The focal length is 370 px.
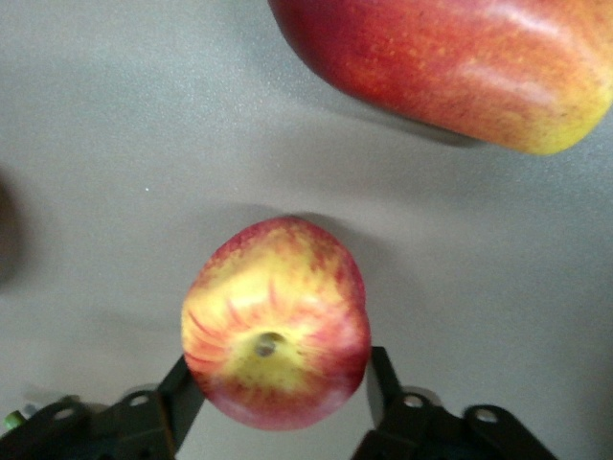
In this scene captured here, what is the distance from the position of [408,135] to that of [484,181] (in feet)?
0.126

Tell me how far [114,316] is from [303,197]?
121 millimetres

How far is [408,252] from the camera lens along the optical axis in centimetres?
17.1

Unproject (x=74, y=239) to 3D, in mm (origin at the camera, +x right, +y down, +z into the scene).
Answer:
(-118, 3, 185)

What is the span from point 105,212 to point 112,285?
0.128 ft

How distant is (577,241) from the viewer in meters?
0.163

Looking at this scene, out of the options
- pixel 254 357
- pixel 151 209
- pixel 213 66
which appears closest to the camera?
pixel 254 357

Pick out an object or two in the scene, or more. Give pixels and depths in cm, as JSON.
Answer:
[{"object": "apple", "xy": [276, 350], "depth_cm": 12.2}]

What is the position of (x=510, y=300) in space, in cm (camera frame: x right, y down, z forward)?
(9.5, 3.1, 17.4)

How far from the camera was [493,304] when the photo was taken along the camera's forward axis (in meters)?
0.175

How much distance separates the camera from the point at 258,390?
4.90 inches

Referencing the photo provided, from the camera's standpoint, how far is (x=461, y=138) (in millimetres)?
155

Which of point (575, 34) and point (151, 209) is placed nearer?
point (575, 34)

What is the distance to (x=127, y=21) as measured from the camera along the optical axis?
0.153m

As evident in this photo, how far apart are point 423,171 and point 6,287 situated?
222 mm

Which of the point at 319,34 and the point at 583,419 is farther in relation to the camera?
the point at 583,419

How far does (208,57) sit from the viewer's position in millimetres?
155

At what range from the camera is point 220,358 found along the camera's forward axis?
122 mm
